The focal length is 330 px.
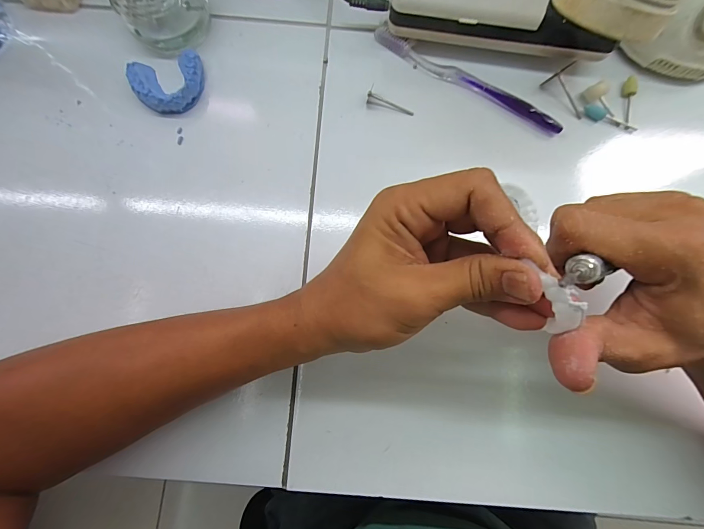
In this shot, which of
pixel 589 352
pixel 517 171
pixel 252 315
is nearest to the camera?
pixel 589 352

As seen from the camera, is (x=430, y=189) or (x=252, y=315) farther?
(x=252, y=315)

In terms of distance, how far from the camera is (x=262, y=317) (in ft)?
0.64

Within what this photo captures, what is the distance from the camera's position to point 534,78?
1.001 ft

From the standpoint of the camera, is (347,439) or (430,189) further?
(347,439)

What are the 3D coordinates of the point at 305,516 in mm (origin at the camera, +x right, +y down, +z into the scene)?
(-62, 333, 439)

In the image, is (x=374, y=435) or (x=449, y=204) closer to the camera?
(x=449, y=204)

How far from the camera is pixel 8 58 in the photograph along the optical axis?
0.32m

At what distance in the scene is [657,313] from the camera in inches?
6.70

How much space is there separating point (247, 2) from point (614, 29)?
309 millimetres

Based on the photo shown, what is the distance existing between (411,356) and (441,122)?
0.683ft

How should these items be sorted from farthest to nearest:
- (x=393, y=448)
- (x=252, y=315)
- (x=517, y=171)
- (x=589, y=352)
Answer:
(x=517, y=171) → (x=393, y=448) → (x=252, y=315) → (x=589, y=352)

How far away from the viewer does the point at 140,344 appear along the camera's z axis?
197mm

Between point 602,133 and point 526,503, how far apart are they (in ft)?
1.05

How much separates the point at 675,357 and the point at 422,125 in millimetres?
241

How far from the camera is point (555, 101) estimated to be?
305mm

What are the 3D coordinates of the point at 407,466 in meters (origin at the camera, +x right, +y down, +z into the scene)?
(0.042, 0.153, 0.252)

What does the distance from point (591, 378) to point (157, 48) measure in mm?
410

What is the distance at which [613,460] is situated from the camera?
0.26 meters

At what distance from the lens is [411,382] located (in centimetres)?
26.3

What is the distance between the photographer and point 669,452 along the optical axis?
26.1 centimetres

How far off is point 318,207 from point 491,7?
21.1 cm

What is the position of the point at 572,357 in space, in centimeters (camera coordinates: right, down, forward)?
(10.1, 4.3, 15.2)
